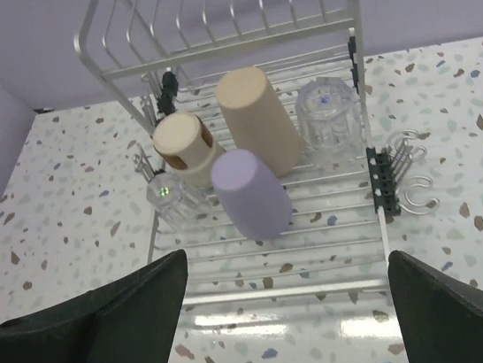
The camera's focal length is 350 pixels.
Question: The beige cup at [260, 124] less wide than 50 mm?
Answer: no

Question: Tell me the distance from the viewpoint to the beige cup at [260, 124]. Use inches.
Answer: 15.3 in

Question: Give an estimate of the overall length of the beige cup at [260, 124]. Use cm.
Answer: 14.3 cm

